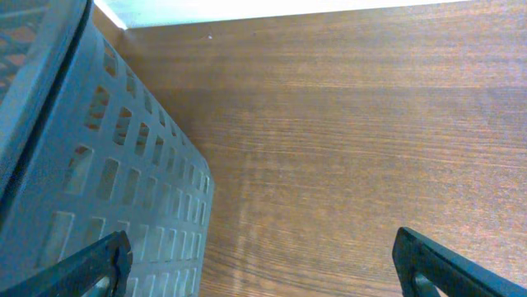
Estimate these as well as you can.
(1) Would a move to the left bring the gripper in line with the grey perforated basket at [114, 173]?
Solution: yep
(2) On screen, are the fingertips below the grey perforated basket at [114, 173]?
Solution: yep
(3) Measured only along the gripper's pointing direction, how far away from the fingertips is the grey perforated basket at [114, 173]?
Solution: 0.07 metres
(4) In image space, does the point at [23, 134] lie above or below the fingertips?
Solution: above
